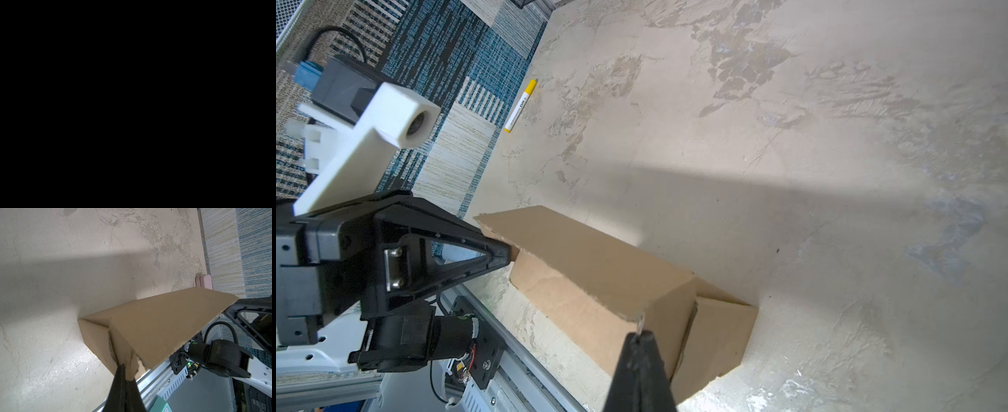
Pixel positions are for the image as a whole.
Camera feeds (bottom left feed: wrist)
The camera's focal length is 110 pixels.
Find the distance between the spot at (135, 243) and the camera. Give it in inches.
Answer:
11.9 in
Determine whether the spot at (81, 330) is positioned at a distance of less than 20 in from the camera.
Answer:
yes
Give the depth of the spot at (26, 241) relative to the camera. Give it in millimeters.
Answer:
167 mm
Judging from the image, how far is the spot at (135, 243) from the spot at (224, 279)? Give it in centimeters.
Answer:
47.1 cm
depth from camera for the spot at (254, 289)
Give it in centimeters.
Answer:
49.7 cm
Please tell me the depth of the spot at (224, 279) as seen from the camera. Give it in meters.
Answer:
0.553 m
